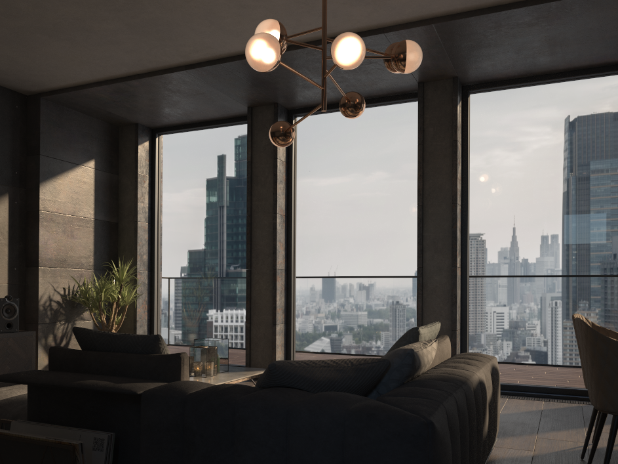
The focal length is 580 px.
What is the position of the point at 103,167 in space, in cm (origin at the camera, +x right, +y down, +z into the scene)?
(-249, -77, 708)

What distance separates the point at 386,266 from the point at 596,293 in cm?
197

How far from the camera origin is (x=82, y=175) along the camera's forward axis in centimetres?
675

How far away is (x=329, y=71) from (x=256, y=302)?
3388mm

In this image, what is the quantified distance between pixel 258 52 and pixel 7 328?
3964 mm

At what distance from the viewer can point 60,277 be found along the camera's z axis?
20.8 ft

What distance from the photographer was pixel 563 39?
4.88 meters

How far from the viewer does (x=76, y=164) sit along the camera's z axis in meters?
6.68

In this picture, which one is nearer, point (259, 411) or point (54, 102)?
point (259, 411)

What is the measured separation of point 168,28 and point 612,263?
4.31 m

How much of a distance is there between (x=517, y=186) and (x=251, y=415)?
14.5 ft

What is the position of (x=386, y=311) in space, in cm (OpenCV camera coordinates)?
(81, 83, 603)

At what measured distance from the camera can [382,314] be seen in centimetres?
604

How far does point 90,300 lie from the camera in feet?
21.1

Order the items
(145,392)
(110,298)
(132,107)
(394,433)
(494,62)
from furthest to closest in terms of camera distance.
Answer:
(132,107) > (110,298) > (494,62) > (145,392) > (394,433)

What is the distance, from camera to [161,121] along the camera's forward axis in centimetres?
713

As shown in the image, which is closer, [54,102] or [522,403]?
[522,403]

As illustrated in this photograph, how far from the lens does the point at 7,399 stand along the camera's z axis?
301 centimetres

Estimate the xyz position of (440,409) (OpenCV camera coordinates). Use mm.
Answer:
(445, 595, 1912)

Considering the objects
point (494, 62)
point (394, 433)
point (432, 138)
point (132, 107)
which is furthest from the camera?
point (132, 107)

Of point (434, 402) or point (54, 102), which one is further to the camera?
point (54, 102)

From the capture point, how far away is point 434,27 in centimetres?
468

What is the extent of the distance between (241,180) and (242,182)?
3 cm
